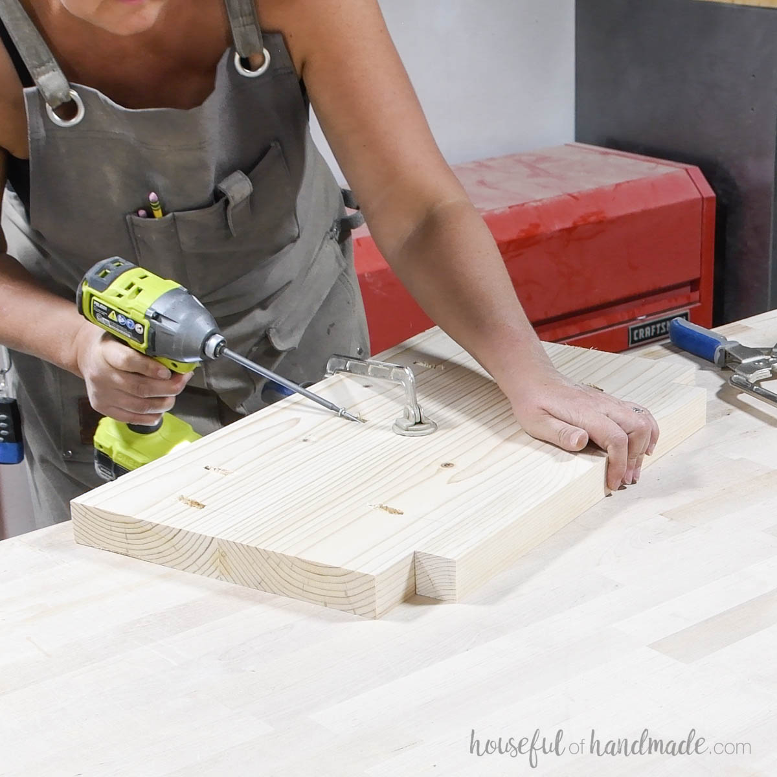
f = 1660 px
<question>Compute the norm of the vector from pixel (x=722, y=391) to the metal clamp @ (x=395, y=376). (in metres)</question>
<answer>0.32 metres</answer>
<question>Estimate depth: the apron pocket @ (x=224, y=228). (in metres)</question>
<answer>1.58 metres</answer>
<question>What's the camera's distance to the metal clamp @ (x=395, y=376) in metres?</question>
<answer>1.48 metres</answer>
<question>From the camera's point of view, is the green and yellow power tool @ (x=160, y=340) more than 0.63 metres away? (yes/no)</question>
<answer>yes</answer>
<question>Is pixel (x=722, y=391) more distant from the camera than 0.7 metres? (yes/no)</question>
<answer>yes</answer>
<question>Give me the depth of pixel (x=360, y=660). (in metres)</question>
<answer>1.19 metres</answer>
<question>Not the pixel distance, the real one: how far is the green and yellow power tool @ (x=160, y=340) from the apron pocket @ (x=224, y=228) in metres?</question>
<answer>0.23 metres</answer>
